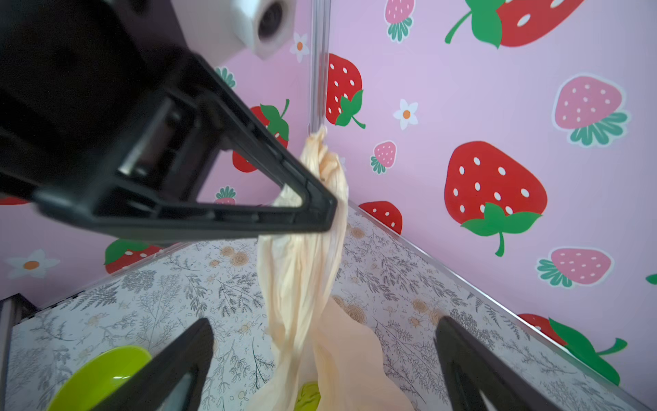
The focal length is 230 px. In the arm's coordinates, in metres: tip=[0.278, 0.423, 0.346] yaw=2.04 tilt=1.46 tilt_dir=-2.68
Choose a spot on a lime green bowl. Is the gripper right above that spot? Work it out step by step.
Lime green bowl: at (106, 373)
Spot straight below the gripper: below the image
Gap right in the image ≈ -0.290 m
Gap up in the image ≈ 0.100 m
Image right, in the arm's axes = (cos(yaw), sin(yaw)) = (cos(2.04), sin(2.04)) = (-0.452, 0.892)
Image up, in the arm's axes = (-sin(yaw), cos(yaw)) = (-0.892, -0.452)
Move = gap right × image right + gap up × image up = -0.290 × (-0.452, 0.892) + 0.100 × (-0.892, -0.452) = (0.042, -0.304) m
Target = tip + move = (0.278, 0.423) + (0.042, -0.304) = (0.320, 0.119) m
Distance to move = √(0.042² + (-0.304)²) = 0.307 m
Lined up (within 0.02 m)? 0.307 ≥ 0.02, so no
